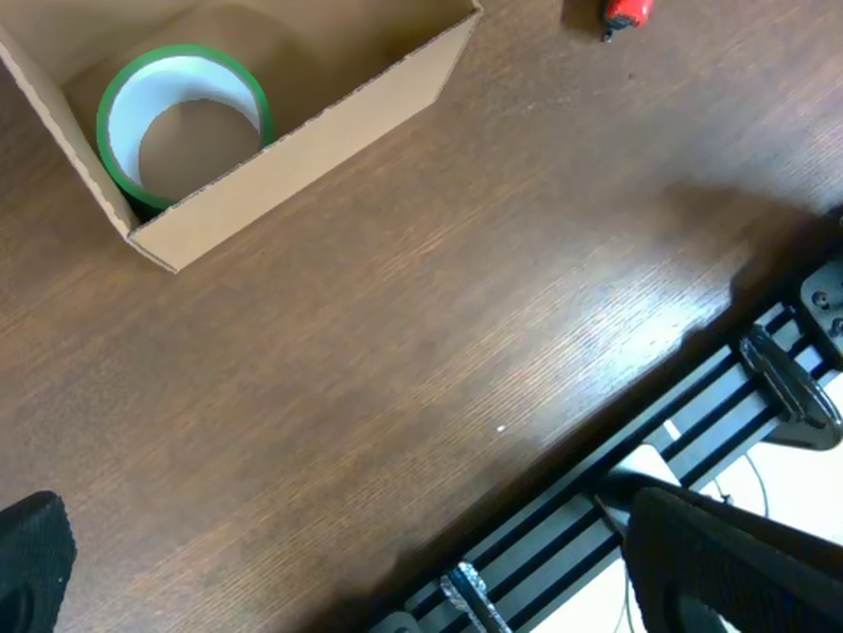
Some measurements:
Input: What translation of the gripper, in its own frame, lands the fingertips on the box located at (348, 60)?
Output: 5 mm to the left; 60 mm up; 319 mm forward
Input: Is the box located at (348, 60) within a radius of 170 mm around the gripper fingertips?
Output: no
